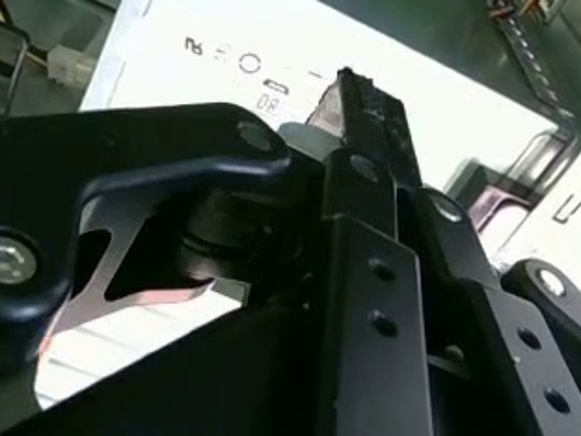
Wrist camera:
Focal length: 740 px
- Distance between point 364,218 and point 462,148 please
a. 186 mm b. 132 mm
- b. 132 mm
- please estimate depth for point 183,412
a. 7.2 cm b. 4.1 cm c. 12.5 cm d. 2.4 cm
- a. 7.2 cm
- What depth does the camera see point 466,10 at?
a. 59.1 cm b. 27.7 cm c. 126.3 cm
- b. 27.7 cm
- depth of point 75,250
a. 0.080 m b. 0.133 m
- a. 0.080 m
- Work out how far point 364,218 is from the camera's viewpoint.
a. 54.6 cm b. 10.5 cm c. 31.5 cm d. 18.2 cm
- b. 10.5 cm
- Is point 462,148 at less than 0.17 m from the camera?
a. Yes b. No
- b. No
